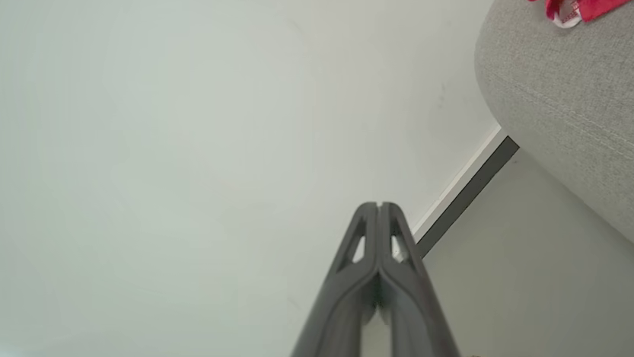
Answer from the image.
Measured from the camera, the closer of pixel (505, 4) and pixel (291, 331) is pixel (505, 4).
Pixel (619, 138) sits 18.5 centimeters from the camera.
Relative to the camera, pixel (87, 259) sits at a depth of 80.1 centimeters.
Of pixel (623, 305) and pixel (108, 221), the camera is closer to pixel (623, 305).
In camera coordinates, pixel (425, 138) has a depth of 68.7 centimeters.
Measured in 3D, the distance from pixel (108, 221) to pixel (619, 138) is 81.1 centimeters.
